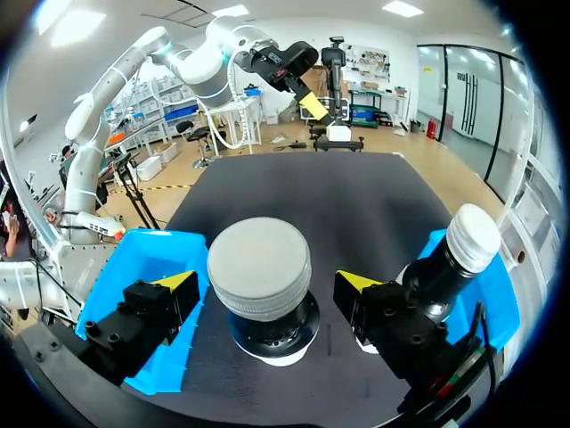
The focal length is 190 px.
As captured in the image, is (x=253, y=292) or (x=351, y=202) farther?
(x=351, y=202)

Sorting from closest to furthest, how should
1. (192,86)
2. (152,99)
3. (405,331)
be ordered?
1. (405,331)
2. (192,86)
3. (152,99)

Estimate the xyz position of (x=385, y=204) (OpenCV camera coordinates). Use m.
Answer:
(0.245, -0.009, 0.366)

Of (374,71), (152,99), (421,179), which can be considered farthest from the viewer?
(152,99)

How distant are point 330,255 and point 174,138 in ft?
15.11

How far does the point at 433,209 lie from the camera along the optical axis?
0.33 meters

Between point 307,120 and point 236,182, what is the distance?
11.161ft

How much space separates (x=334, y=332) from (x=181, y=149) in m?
3.68

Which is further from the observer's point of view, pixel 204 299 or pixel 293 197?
pixel 293 197

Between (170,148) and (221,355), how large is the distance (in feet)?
10.68

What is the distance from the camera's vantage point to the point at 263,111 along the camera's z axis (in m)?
3.69

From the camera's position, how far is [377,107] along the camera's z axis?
3.24 m

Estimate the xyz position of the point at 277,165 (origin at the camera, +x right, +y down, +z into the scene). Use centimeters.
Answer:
(0.9, -12.6, 53.7)

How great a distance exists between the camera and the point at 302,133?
305.5 cm

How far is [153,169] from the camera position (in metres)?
2.33

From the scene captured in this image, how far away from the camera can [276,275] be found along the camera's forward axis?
6.7 centimetres

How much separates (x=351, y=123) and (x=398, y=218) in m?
3.62

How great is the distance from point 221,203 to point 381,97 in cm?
456.0

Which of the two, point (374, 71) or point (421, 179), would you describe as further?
point (374, 71)

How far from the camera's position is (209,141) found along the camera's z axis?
8.791 ft

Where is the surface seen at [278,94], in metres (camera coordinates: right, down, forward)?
(0.081, -2.419, 3.454)

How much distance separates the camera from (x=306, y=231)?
1.101ft

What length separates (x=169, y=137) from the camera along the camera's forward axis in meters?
3.75
